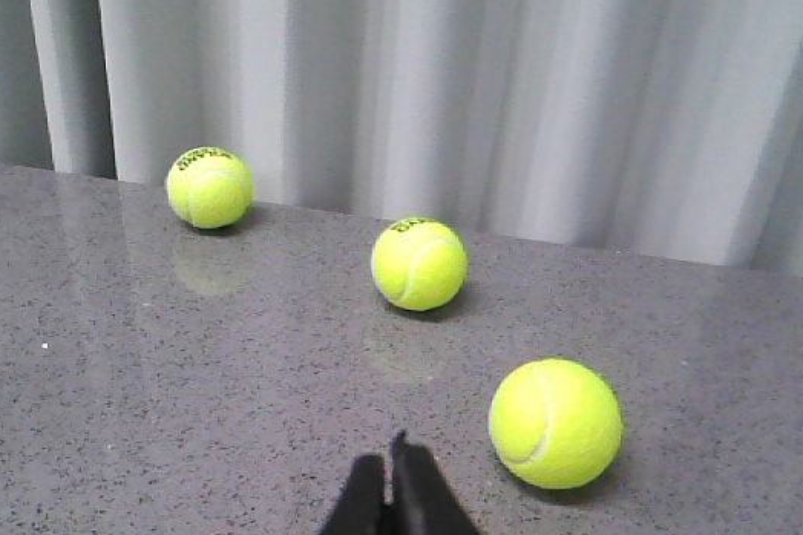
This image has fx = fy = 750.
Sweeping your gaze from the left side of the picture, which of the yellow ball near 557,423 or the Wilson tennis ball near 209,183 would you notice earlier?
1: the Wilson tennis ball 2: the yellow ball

1

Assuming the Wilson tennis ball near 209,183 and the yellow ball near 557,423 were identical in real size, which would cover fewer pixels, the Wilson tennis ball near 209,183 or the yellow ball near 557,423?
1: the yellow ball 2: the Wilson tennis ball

2

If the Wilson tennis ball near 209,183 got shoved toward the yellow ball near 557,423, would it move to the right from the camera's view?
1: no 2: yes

2

